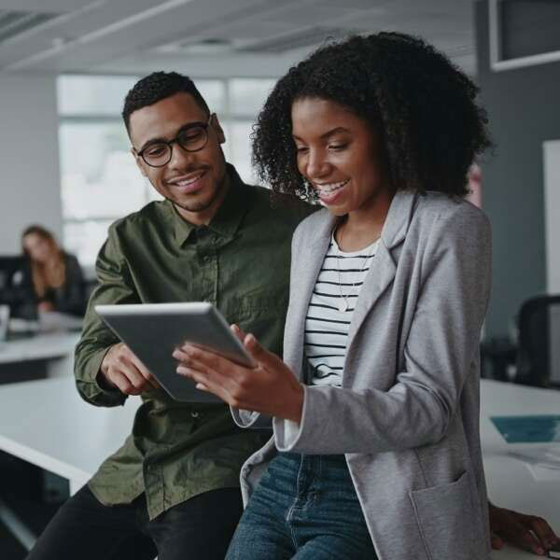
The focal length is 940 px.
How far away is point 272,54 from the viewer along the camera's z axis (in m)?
9.64

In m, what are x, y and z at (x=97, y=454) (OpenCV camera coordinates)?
(-0.45, 0.43, 2.31)

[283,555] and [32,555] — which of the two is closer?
[283,555]

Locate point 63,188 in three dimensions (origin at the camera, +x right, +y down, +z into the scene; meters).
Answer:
(-2.42, -1.02, 10.52)

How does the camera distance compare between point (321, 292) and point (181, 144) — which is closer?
point (321, 292)

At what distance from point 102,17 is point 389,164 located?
5.93 metres

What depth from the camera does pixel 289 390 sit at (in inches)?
53.5

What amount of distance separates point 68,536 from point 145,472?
214 millimetres

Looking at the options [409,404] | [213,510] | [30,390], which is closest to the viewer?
[409,404]

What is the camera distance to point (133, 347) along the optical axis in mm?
1527

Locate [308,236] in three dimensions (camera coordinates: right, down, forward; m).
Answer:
(0.05, -0.08, 1.72)

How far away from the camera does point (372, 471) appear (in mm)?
1450

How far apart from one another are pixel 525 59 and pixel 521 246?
49.8 inches

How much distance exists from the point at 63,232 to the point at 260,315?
340 inches

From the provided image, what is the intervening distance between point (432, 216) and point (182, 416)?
30.3 inches

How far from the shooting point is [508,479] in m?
1.96

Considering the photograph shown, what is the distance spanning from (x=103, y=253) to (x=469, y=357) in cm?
98

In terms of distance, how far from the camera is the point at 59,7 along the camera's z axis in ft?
21.7

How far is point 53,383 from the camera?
3.30m

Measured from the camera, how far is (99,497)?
2.02 meters

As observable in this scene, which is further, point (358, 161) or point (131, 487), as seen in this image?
point (131, 487)

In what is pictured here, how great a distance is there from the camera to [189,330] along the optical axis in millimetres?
1356

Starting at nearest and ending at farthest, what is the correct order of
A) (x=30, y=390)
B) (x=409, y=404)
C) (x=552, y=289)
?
(x=409, y=404)
(x=30, y=390)
(x=552, y=289)
